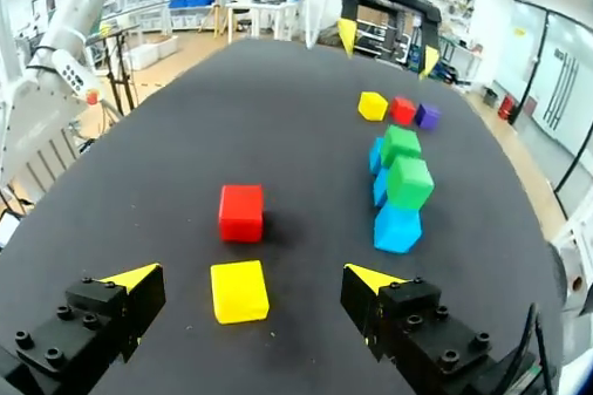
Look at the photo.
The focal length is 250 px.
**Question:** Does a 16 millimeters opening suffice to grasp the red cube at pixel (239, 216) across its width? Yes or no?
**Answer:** No.

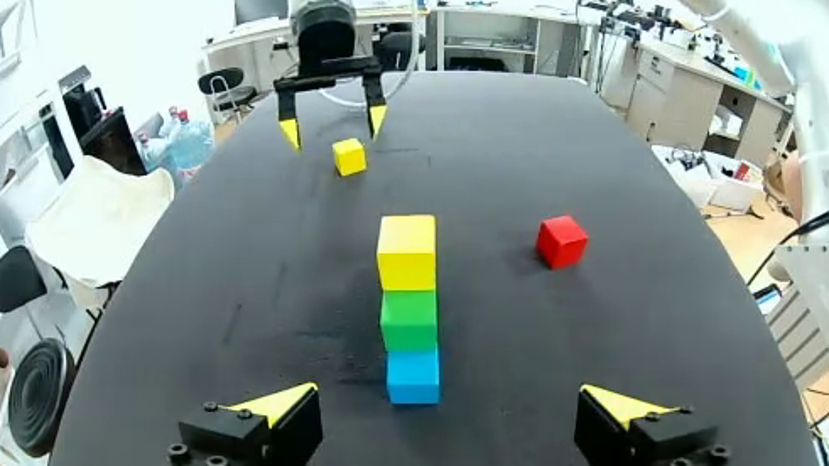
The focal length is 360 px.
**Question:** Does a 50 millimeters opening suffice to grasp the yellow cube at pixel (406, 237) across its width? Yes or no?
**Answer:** Yes.

